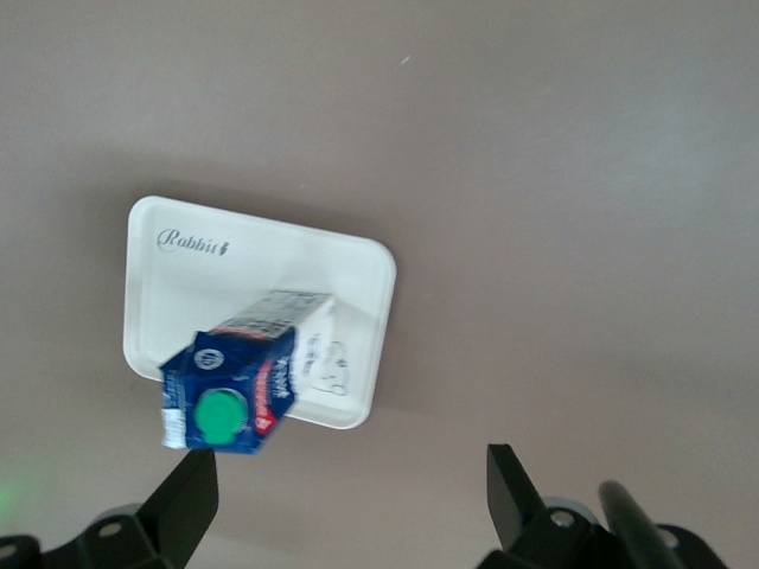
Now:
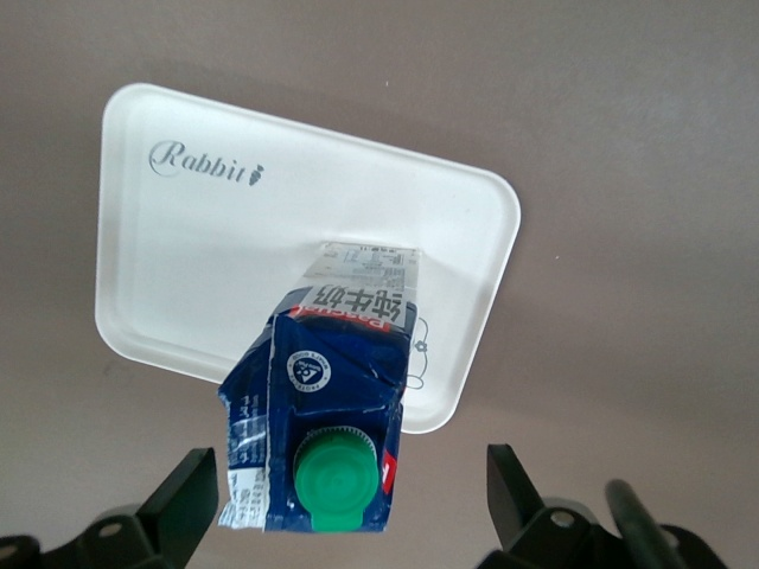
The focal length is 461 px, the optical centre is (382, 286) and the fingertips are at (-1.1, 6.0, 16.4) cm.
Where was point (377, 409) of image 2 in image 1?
[243, 379]
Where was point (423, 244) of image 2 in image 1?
[336, 291]
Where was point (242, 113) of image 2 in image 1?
[213, 210]
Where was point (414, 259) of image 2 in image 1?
[323, 300]
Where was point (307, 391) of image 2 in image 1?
[207, 369]
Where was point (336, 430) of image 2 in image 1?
[220, 390]
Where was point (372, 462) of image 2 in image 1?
[239, 407]
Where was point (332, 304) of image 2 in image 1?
[238, 326]
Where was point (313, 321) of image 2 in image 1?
[219, 334]
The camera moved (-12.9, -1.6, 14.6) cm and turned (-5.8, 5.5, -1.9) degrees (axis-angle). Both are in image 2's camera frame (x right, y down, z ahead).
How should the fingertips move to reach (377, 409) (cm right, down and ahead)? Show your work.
Match in image 1: (243, 379)
Lens distortion: small
Corrected for the turn = (243, 379) rotated by (5.8, -5.5, 1.9) degrees = (193, 328)
Shift in x = 193 - 377 = -184 px
Pixels from centre = 193 - 382 = -189 px
Depth = (focal length · move right - pixels from centre · move ahead) / shift = (461 · (-12.9) - (-189) · 14.6) / (-184) = (-5946.9 - (-2759.4)) / (-184) = -3187.5 / (-184) = 17.3 cm
Right of the camera = (x - centre x) · depth / focal length = (377 - 382) · 17.3 / 461 = -0.2 cm
Down from the camera = (y - centre y) · depth / focal length = (409 - 286) · 17.3 / 461 = 4.6 cm
From the fingertips = (right, down, depth) - fingertips = (-0.2, 4.6, 17.3) - (-1.1, 6.0, 16.4) = (0.9, -1.4, 0.9) cm
Between the fingers? maybe
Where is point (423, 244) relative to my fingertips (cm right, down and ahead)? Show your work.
Match in image 1: (336, 291)
Lens distortion: small
Corrected for the turn = (336, 291) rotated by (5.8, -5.5, 1.9) degrees = (291, 242)
Shift in x = 291 - 423 = -132 px
Pixels from centre = 291 - 382 = -91 px
Depth = (focal length · move right - pixels from centre · move ahead) / shift = (461 · (-12.9) - (-91) · 14.6) / (-132) = (-5946.9 - (-1328.6)) / (-132) = -4618.3 / (-132) = 35.0 cm
Right of the camera = (x - centre x) · depth / focal length = (423 - 382) · 35.0 / 461 = 3.1 cm
Down from the camera = (y - centre y) · depth / focal length = (244 - 286) · 35.0 / 461 = -3.2 cm
From the fingertips = (right, down, depth) - fingertips = (3.1, -3.2, 35.0) - (-1.1, 6.0, 16.4) = (4.2, -9.2, 18.6) cm
Between the fingers? no
